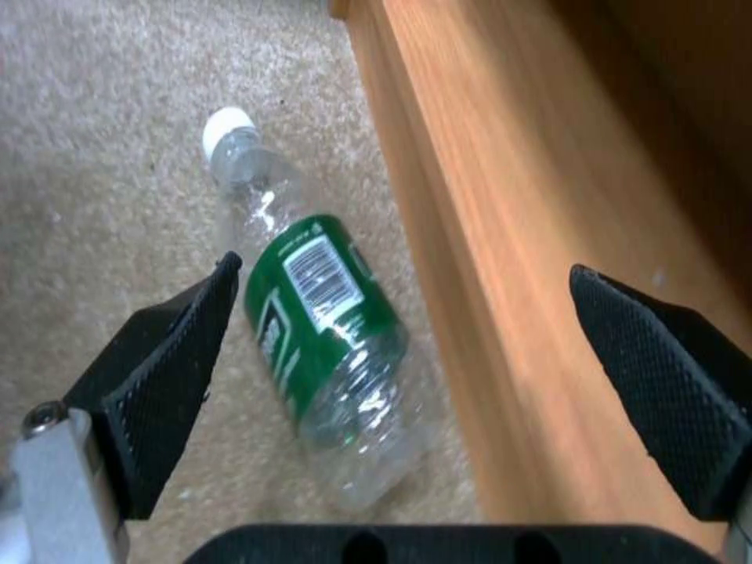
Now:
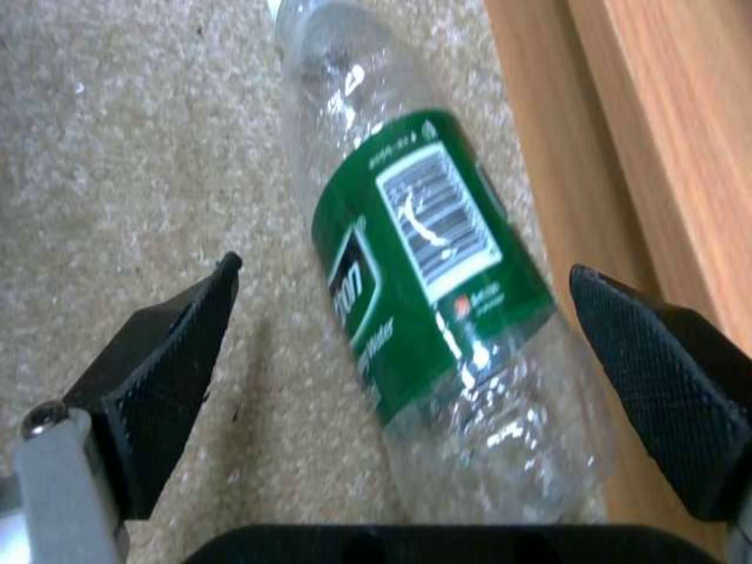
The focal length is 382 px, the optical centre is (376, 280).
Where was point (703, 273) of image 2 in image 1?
[490, 297]
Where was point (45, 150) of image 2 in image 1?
[28, 267]
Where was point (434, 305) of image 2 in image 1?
[322, 333]
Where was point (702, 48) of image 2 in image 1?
[494, 162]
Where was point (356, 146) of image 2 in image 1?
[270, 242]
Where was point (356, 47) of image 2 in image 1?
[269, 177]
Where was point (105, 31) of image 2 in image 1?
[76, 173]
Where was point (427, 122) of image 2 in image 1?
[315, 223]
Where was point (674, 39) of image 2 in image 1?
[475, 158]
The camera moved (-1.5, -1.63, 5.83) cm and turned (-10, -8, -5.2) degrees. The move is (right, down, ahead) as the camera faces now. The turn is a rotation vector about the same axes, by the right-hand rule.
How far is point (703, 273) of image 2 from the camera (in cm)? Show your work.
In image 1: (490, 297)
Lens distortion: small
Corrected for the turn = (490, 297) rotated by (10, 8, 5.2) degrees = (553, 243)
Shift in x = 553 - 703 = -150 px
Pixels from centre = 553 - 376 = 177 px
Depth = (focal length · move right - pixels from centre · move ahead) / shift = (382 · (-1.5) - 177 · 5.83) / (-150) = (-573 - 1031.91) / (-150) = -1604.91 / (-150) = 10.7 cm
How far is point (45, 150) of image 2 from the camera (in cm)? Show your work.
In image 1: (28, 267)
Lens distortion: small, but non-square pixels can throw off triangulation
Depth ≈ 14.2 cm
